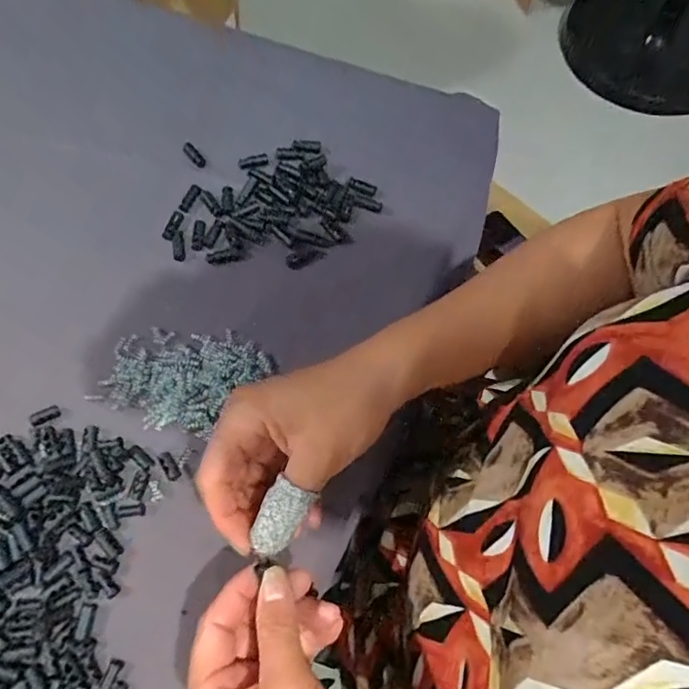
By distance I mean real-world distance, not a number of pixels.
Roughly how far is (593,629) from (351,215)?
0.34m

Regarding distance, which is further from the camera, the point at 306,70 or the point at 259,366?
the point at 306,70

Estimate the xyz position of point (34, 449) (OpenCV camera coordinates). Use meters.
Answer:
(-0.212, 0.072, 0.353)

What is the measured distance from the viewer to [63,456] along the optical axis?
1.140ft

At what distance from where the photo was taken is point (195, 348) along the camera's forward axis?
15.25 inches

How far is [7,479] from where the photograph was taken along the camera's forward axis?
343 millimetres

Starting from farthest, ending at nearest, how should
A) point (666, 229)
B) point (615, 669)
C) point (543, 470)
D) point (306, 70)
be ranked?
point (306, 70) → point (666, 229) → point (543, 470) → point (615, 669)

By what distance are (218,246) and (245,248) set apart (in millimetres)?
30

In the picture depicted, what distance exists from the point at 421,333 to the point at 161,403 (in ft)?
0.63

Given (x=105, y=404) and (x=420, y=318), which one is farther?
(x=105, y=404)

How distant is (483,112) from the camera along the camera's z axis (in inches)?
19.23

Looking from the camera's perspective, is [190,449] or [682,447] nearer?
[682,447]

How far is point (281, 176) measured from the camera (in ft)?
1.47

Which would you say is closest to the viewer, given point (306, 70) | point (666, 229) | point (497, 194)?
point (666, 229)

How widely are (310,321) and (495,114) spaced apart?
0.27 meters

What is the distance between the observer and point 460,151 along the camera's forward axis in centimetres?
53.7

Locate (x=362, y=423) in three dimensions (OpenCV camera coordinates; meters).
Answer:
(0.009, 0.043, 0.277)

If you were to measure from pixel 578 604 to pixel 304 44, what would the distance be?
8.799 ft

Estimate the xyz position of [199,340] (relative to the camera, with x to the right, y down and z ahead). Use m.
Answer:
(-0.109, -0.003, 0.388)

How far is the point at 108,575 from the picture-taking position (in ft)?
1.05

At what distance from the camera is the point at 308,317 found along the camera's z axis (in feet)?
1.71

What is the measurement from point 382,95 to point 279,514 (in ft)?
1.40

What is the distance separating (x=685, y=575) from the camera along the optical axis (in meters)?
0.19
